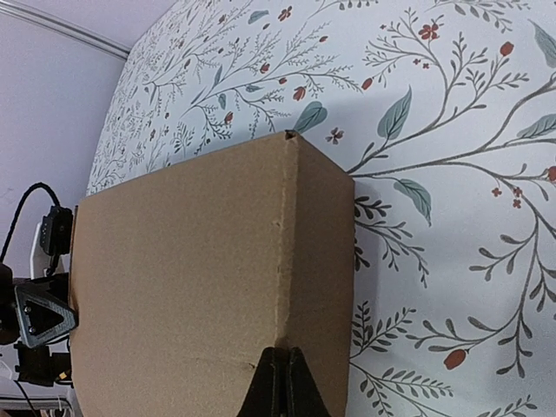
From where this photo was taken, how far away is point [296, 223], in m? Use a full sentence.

Measured from the camera, point [296, 223] is 0.109 m away.

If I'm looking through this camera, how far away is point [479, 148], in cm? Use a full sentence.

Point [479, 148] appears at a camera distance of 11.3 cm.

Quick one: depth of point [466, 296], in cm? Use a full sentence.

Point [466, 296] appears at a camera distance of 10.6 cm.

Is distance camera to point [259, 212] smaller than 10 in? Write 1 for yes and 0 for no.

1

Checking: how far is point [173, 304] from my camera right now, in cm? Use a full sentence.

Along the camera's viewing axis, point [173, 304] is 13.5 cm out.

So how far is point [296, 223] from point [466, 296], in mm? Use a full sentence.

The vector from point [296, 223] to point [466, 296] has a length of 81 mm.

